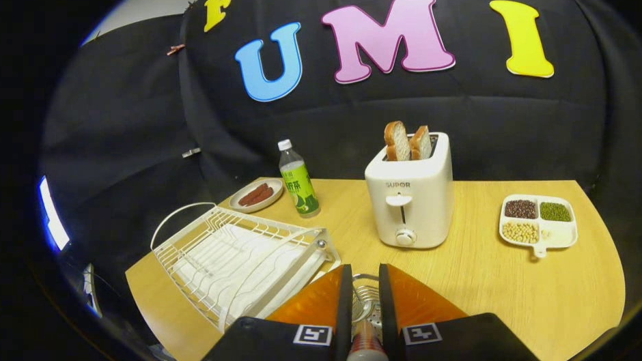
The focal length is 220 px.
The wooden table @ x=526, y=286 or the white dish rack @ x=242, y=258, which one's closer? The wooden table is nearer.
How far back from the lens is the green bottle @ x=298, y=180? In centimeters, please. Its depth is about 51.2 cm.
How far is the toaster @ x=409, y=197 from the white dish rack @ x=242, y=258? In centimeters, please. I'd say 38.1 cm.
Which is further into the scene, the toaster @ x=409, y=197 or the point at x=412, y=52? The more distant is the point at x=412, y=52.
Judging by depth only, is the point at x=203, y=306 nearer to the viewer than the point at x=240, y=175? Yep
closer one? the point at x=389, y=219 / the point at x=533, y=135 Looks like the point at x=389, y=219.
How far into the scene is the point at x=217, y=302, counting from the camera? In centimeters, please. The camera is 33.6 cm from the point at x=217, y=302.
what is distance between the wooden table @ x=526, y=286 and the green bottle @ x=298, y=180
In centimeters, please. Approximately 49.7 cm.
